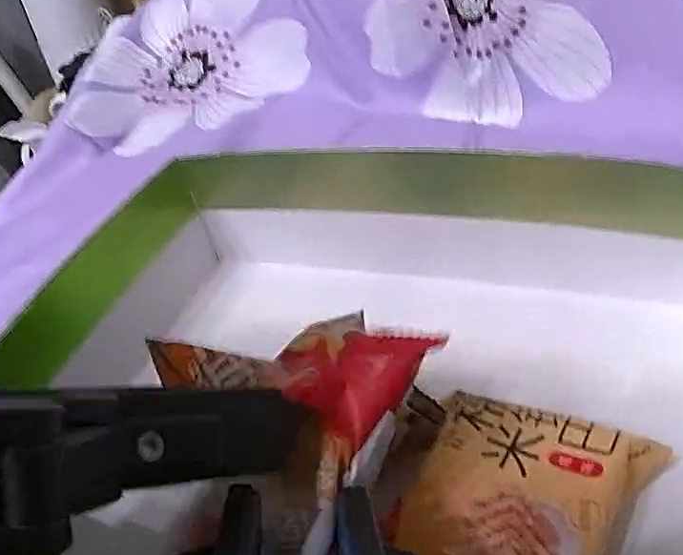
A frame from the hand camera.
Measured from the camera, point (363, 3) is 18.1 inches away.
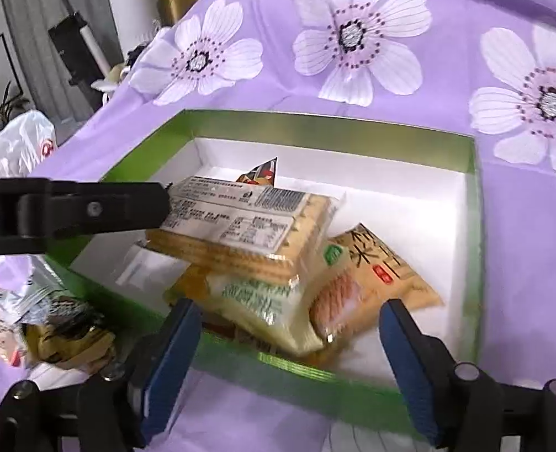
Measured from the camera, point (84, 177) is 14.6 inches away.
